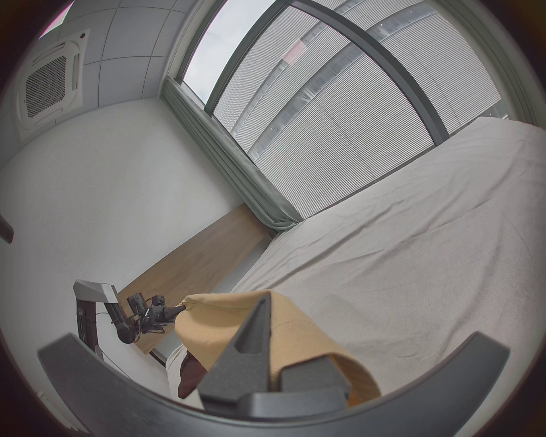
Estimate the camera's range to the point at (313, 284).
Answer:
48.5 cm
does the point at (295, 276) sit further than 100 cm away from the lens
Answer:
No
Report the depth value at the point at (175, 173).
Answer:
120.7 cm
